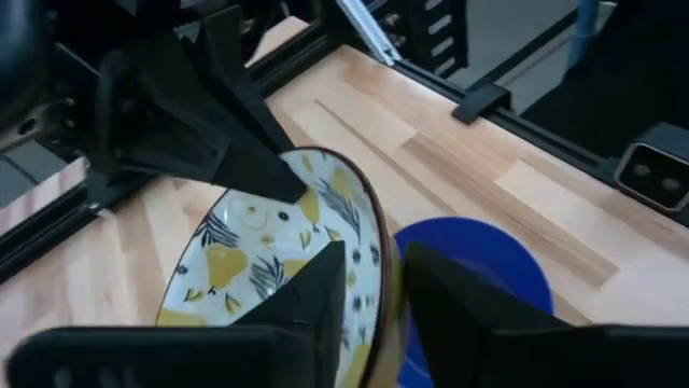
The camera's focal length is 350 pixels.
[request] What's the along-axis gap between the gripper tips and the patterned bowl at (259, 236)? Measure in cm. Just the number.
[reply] 5.3
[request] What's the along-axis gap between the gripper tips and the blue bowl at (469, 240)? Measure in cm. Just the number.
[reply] 13.4
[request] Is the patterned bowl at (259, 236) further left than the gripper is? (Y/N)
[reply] Y
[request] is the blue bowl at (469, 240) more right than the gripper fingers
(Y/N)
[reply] Y
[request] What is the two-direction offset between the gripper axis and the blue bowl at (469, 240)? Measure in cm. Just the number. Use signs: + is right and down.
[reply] (8.0, 6.2)
